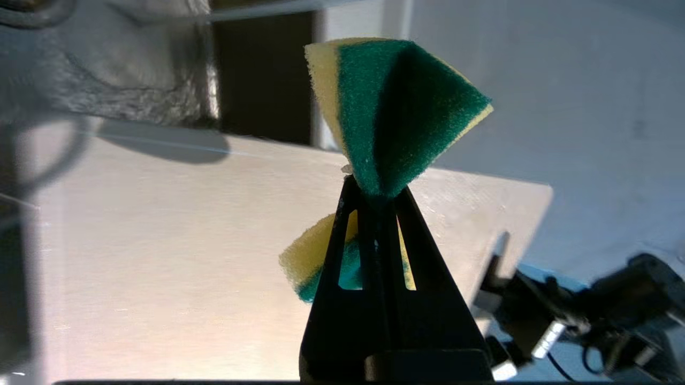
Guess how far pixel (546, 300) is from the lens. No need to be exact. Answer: 33 cm
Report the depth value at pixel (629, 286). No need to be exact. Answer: 34 cm
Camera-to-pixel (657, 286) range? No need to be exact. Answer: 33 cm
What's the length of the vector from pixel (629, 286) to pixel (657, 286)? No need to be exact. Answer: 2 cm
